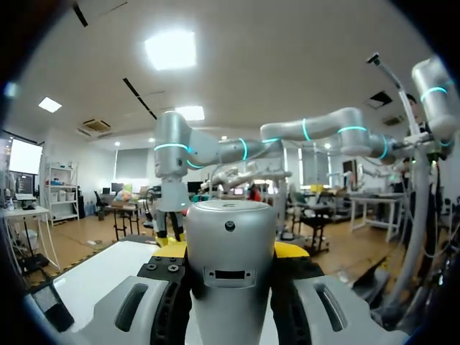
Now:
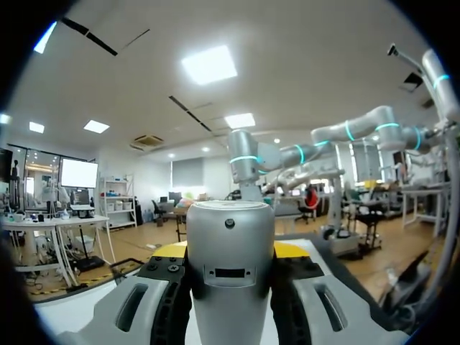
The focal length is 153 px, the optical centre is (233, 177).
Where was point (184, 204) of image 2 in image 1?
[122, 197]
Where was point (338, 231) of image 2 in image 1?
[282, 232]
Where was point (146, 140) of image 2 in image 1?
[95, 125]
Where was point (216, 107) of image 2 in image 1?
[168, 96]
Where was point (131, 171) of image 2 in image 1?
[76, 158]
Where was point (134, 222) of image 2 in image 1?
[77, 215]
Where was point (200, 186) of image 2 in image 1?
[142, 178]
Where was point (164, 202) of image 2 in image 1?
[107, 193]
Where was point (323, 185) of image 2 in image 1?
[267, 185]
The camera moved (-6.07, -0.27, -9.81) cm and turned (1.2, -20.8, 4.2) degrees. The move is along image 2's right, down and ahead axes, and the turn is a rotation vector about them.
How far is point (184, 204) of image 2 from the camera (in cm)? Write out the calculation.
Match in image 1: (122, 197)
Lens distortion: too large to triangulate
Depth ≈ 229.8 cm
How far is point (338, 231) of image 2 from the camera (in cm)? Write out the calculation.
Match in image 1: (282, 232)
Lens distortion: too large to triangulate
Depth ≈ 171.6 cm
